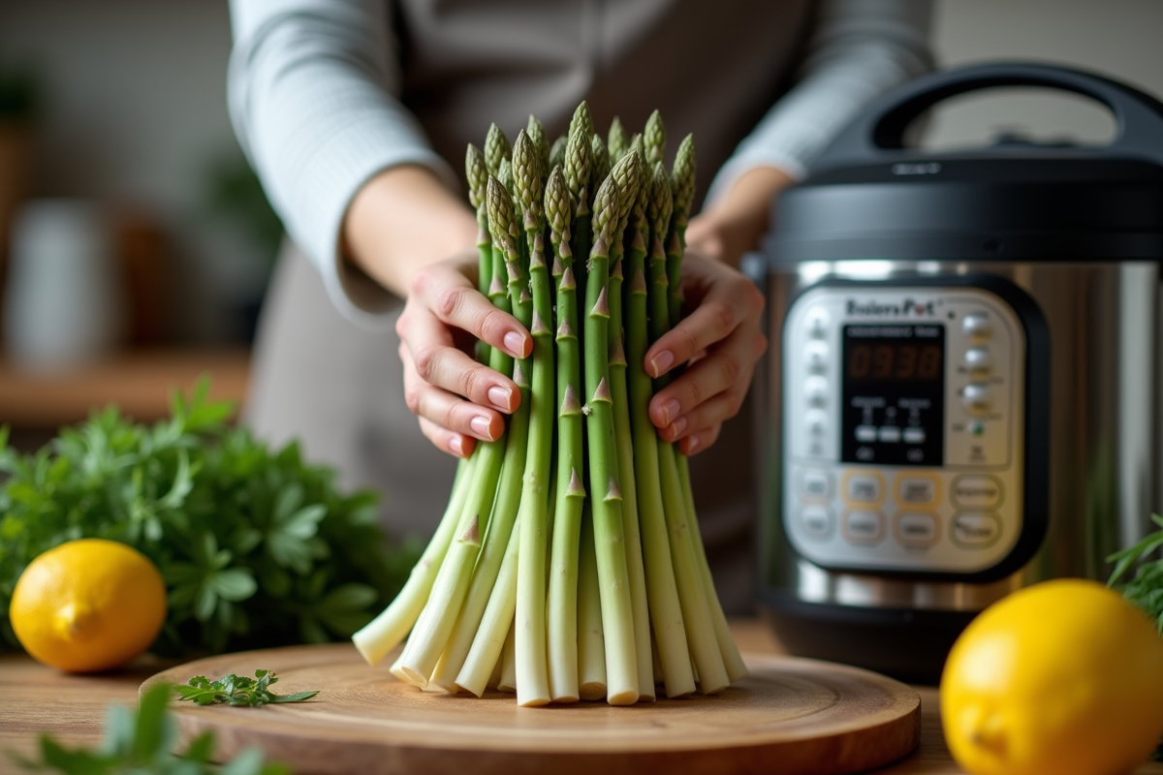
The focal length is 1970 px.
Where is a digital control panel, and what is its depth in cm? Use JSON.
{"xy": [903, 427], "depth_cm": 86.8}
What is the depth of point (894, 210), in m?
0.863
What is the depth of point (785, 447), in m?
0.911
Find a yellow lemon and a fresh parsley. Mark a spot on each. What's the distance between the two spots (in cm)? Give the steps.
Yellow lemon: pixel (87, 605), depth: about 82.6 cm
Fresh parsley: pixel (237, 691), depth: about 74.6 cm
Difference across the image: about 8.0 cm
Depth difference = 82.6 - 74.6 = 8.0 cm
Distance = sqrt(difference across the image^2 + depth difference^2) = sqrt(8.0^2 + 8.0^2) = 11.3 cm
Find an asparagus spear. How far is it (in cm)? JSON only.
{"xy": [536, 443], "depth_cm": 77.5}
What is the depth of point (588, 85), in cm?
113.3
